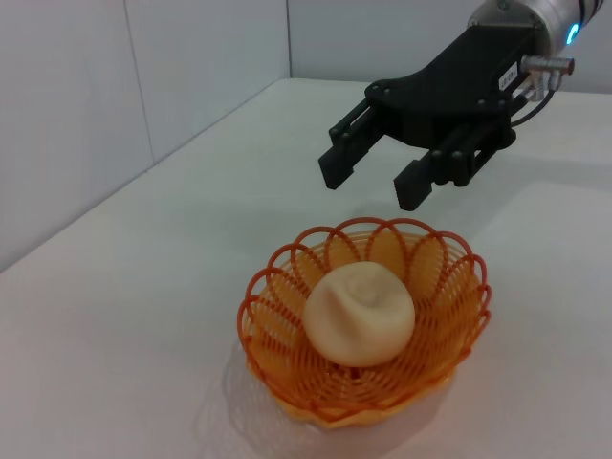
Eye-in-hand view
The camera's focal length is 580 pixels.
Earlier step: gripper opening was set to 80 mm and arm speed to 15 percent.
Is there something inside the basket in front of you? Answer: Yes, a pale, rounded object is sitting in the basket.
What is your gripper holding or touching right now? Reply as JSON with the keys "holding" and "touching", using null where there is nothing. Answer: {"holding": null, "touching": null}
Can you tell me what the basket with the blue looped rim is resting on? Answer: The basket's looped rim is reddish-orange, not blue, and it is resting on a white surface.
How far away from the viewer does the yellow basket at [362, 325] sit? (in mm) Answer: 327mm.
what depth is pixel [153, 199] at
(in mm) Answer: 547mm.
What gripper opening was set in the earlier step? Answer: 80 mm
